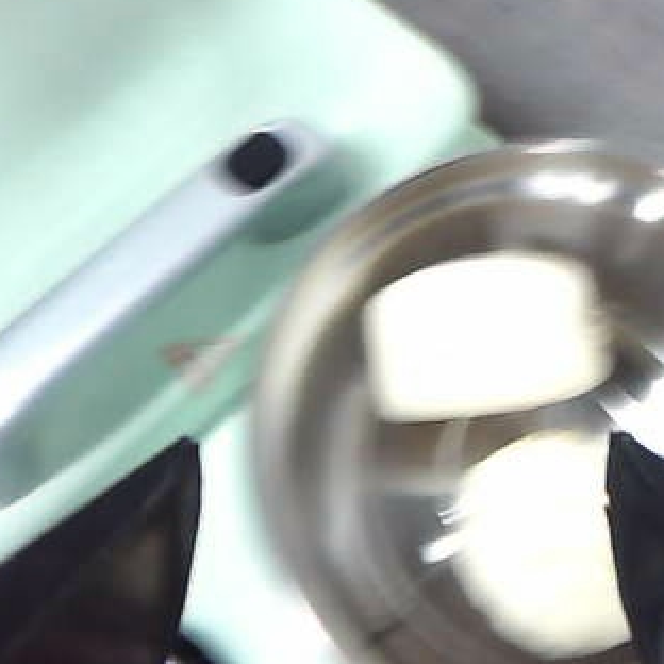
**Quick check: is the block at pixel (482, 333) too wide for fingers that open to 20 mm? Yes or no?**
Yes.

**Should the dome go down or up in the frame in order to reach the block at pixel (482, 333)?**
up

